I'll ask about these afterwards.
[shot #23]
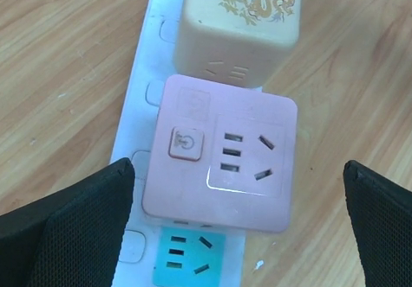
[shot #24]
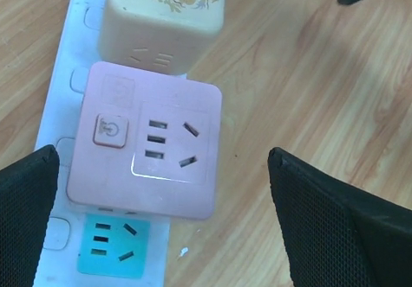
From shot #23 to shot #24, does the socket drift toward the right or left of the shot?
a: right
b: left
b: left
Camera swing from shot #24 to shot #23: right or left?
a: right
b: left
b: left
